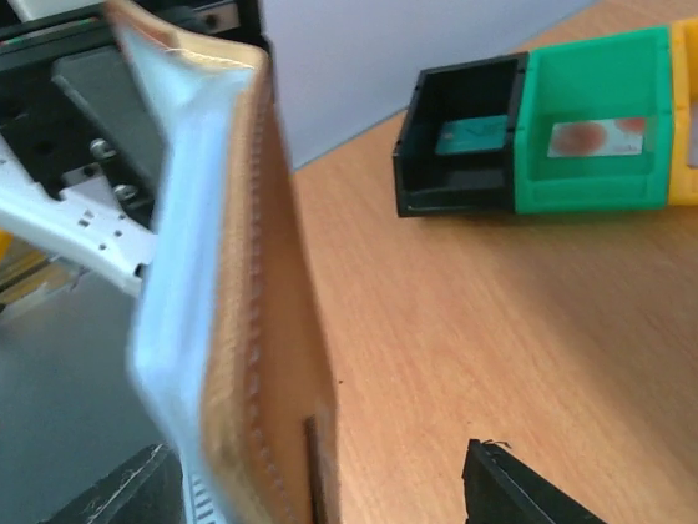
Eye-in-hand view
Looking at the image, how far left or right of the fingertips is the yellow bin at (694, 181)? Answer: right: 30.0 cm
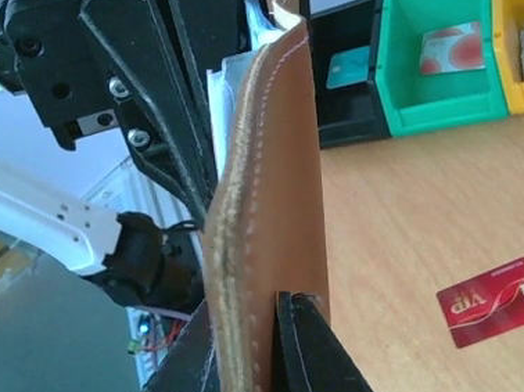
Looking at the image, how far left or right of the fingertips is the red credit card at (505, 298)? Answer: right: 21.0 cm
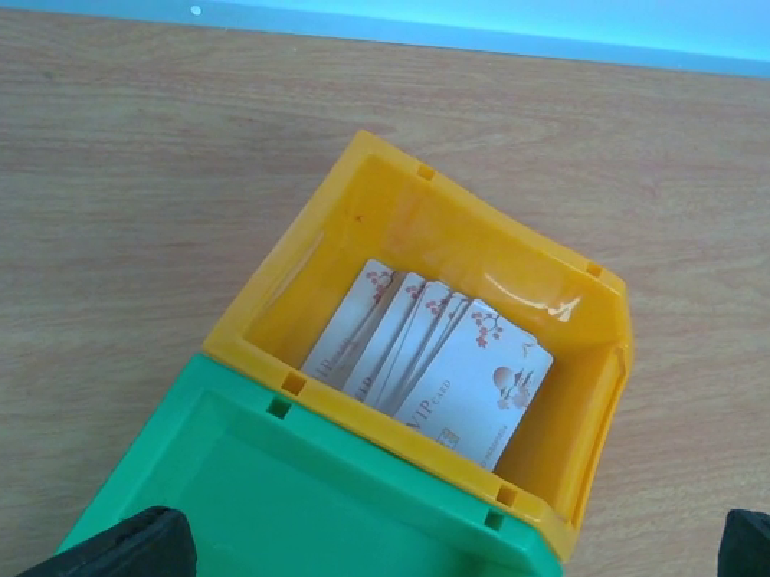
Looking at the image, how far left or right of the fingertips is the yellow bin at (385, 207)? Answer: left: 3.5 cm
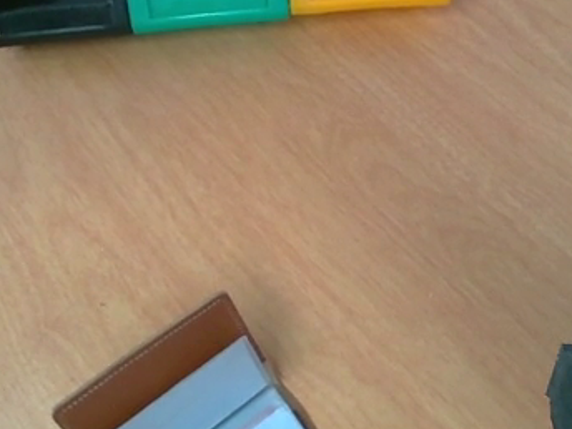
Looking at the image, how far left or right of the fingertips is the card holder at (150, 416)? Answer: left: 4.9 cm
